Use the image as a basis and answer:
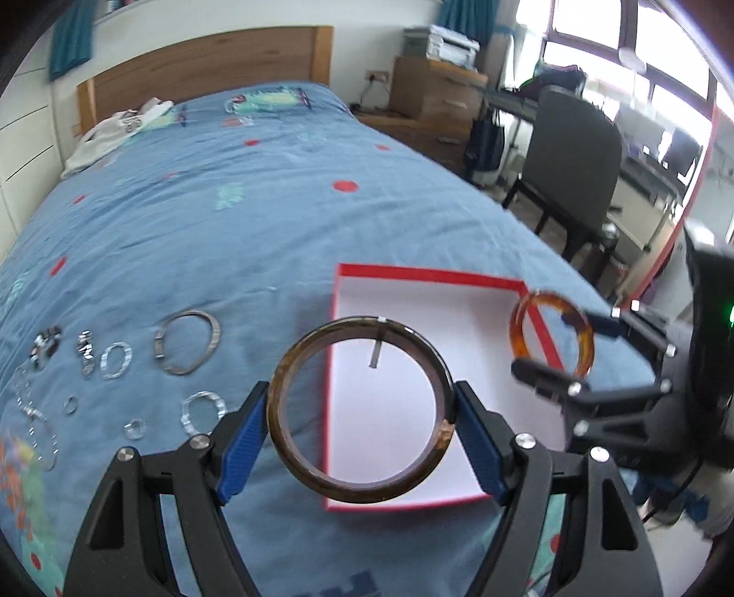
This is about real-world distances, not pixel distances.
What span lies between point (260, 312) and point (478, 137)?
1667mm

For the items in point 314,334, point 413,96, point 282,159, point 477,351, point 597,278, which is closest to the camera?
point 314,334

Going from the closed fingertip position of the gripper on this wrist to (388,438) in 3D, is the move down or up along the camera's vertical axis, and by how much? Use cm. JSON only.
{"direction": "down", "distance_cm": 6.4}

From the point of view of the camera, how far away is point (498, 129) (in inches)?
50.93

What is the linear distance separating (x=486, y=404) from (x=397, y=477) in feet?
0.539

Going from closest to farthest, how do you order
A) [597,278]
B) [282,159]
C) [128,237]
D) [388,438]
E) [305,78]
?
[388,438] < [128,237] < [282,159] < [597,278] < [305,78]

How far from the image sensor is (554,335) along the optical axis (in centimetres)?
27.0

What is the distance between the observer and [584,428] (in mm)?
89

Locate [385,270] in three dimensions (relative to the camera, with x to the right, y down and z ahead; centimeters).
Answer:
(2.1, -3.7, 27.0)

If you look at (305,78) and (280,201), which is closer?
(280,201)

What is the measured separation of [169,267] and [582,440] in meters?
0.399

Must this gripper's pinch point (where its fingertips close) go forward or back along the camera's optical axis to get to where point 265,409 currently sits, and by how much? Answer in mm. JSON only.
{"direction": "back", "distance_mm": 31}

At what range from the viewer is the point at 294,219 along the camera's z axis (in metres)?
0.368

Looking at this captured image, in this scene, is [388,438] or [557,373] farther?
[388,438]

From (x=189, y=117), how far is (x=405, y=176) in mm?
1044

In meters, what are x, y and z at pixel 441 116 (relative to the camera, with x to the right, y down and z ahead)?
(0.476, -1.176, 1.382)

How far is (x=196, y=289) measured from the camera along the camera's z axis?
0.264 meters

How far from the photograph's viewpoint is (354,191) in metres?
0.444

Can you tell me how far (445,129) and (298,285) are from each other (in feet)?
5.622

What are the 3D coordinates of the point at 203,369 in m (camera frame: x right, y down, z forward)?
(-0.137, 0.052, 0.209)

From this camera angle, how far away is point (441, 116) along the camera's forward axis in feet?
4.535

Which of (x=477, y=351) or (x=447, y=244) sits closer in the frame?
(x=477, y=351)

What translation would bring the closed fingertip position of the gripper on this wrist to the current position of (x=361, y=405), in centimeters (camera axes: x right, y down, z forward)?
(-0.1, 4.1, 8.3)

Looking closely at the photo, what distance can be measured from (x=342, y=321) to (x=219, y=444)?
68mm

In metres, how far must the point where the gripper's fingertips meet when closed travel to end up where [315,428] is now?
0.087

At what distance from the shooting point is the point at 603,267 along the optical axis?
96.7 centimetres

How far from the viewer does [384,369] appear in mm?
237
